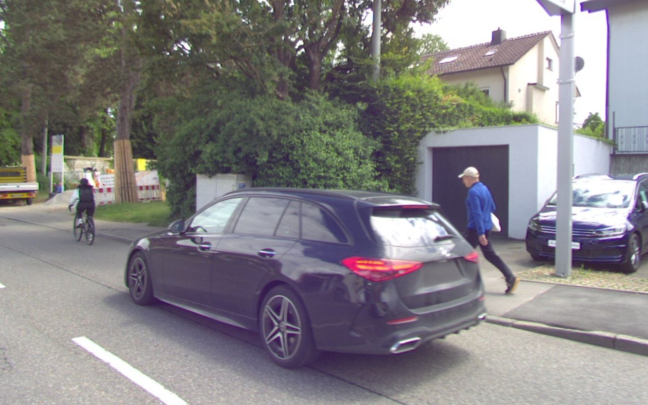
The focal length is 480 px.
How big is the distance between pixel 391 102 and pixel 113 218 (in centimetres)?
1141

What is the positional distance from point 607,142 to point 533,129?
5953 millimetres

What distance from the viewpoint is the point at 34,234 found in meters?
13.7

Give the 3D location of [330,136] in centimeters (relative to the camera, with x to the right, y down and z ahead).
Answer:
(18, -162, 1189)

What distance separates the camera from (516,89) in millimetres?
25642

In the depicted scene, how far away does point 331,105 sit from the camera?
12634mm

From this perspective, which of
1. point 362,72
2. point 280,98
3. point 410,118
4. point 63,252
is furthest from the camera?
point 362,72

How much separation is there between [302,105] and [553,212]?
6.91 metres

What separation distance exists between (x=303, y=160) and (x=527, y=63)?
67.6ft

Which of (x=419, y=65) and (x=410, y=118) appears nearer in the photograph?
(x=410, y=118)

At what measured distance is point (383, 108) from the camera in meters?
13.5

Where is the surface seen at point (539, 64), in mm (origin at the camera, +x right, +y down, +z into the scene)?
(12884, -8009, 27598)

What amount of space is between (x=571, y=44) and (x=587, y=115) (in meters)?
54.2

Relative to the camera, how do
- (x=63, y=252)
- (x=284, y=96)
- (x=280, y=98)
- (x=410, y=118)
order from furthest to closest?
1. (x=410, y=118)
2. (x=284, y=96)
3. (x=280, y=98)
4. (x=63, y=252)

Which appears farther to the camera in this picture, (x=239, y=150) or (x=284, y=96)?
(x=284, y=96)

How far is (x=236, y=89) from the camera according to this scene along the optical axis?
42.3 feet

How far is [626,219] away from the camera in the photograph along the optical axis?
8001 millimetres

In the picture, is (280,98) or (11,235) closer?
(280,98)

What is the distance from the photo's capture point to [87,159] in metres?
44.0

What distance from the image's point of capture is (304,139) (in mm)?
11637

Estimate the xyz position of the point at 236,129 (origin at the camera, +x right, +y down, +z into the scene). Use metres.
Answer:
(-2.13, -1.73, 11.61)

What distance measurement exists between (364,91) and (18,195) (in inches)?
972

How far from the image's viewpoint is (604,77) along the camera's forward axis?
1791cm
